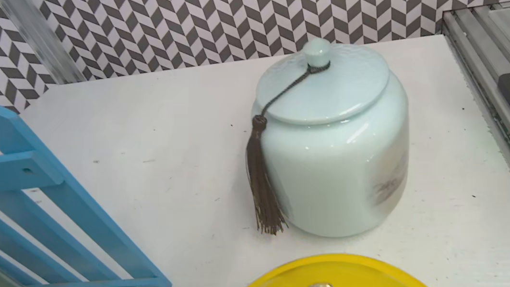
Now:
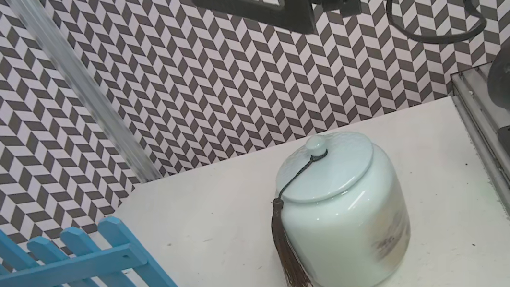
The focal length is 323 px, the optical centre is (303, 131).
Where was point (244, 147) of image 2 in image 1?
[195, 59]
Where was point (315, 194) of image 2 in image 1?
[312, 115]
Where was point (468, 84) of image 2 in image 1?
[461, 24]
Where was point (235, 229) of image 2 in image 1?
[185, 150]
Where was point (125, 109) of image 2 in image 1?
out of view
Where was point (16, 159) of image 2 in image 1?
out of view
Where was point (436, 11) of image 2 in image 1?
out of view
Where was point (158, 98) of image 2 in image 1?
out of view
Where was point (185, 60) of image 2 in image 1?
out of view
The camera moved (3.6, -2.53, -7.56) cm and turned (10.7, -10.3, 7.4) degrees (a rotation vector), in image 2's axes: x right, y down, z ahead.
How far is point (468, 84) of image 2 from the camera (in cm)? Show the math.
Match in image 1: (461, 24)
Lens distortion: small, but non-square pixels can throw off triangulation
Estimated depth: about 53.5 cm
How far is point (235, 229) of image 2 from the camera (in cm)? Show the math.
Match in image 1: (185, 150)
Lens distortion: small, but non-square pixels can throw off triangulation
Estimated depth: about 46.6 cm
